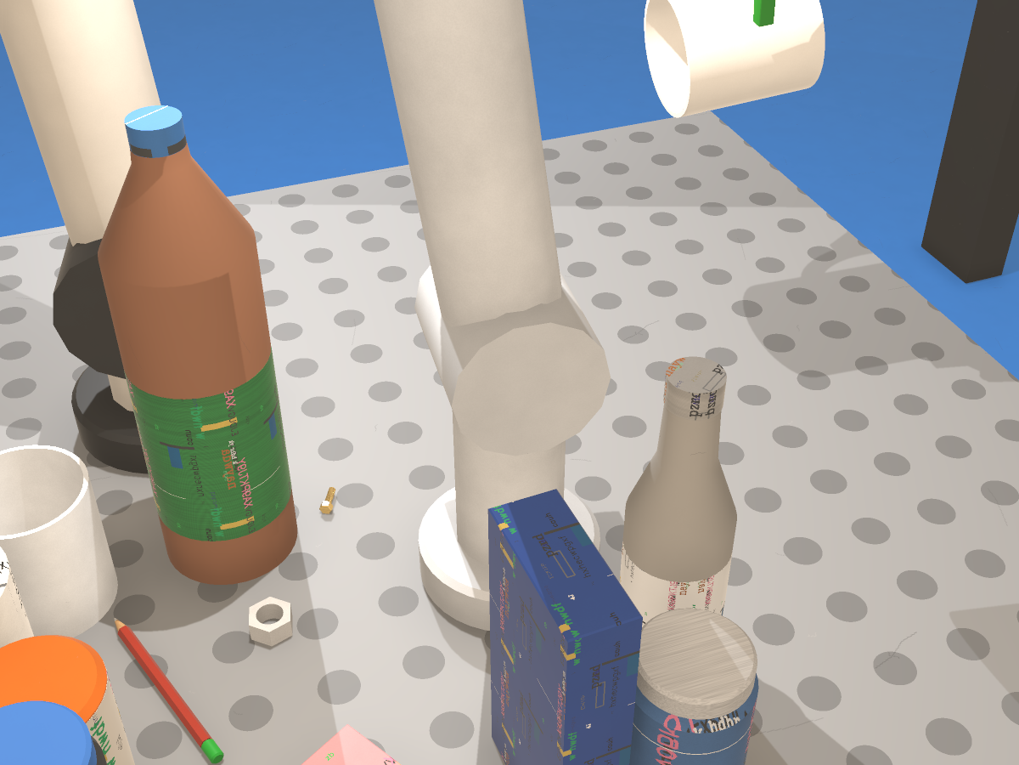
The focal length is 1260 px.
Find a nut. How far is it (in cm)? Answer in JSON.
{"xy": [267, 613], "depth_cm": 80.1}
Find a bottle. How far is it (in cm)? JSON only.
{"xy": [682, 501], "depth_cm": 65.0}
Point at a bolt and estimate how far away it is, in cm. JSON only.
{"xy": [327, 503], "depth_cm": 87.7}
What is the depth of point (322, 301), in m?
1.089
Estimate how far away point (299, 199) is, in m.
1.229
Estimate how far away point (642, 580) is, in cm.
68.3
